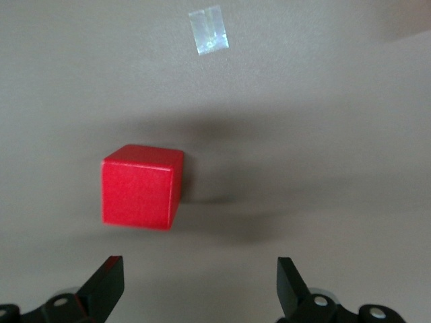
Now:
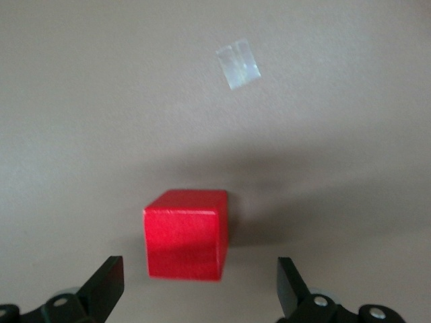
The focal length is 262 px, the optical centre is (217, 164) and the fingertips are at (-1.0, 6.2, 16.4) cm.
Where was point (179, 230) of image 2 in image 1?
[135, 182]
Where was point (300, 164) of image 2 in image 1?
[257, 133]
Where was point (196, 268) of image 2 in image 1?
[148, 218]
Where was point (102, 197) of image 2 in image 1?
[58, 144]
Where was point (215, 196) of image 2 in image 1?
[172, 155]
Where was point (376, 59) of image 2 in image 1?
[332, 50]
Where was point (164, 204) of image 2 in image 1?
[123, 157]
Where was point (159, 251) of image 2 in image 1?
[115, 200]
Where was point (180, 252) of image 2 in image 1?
[134, 202]
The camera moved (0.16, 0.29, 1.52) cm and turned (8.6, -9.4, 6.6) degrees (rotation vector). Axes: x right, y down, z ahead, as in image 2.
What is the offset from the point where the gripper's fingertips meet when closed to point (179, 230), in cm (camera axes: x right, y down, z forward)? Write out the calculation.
Match in image 1: (135, 182)
Lens distortion: small
With the camera's turn undone = (135, 182) rotated by (-8.6, 9.4, -6.6) degrees = (184, 228)
Shift in x = 184 - 179 = 5 px, too small to triangulate
Depth by eye ≈ 15.5 cm
Right of the camera = (x - centre x) * depth / focal length = (179 - 217) * 15.5 / 262 = -2.2 cm
Down from the camera = (y - centre y) * depth / focal length = (230 - 164) * 15.5 / 262 = 3.9 cm
From the fingertips = (right, down, depth) - fingertips = (-2.2, 3.9, 15.5) - (-1.0, 6.2, 16.4) = (-1.2, -2.3, -0.9) cm
Between the fingers? no
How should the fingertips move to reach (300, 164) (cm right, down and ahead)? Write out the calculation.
Match in image 1: (257, 133)
Lens distortion: small
With the camera's turn undone = (257, 133) rotated by (-8.6, 9.4, -6.6) degrees = (300, 165)
Shift in y = 165 - 164 = 1 px, too small to triangulate
Depth by eye ≈ 19.2 cm
Right of the camera = (x - centre x) * depth / focal length = (300 - 217) * 19.2 / 262 = 6.1 cm
Down from the camera = (y - centre y) * depth / focal length = (164 - 164) * 19.2 / 262 = 0.0 cm
From the fingertips = (right, down, depth) - fingertips = (6.1, 0.0, 19.2) - (-1.0, 6.2, 16.4) = (7.1, -6.2, 2.8) cm
Between the fingers? no
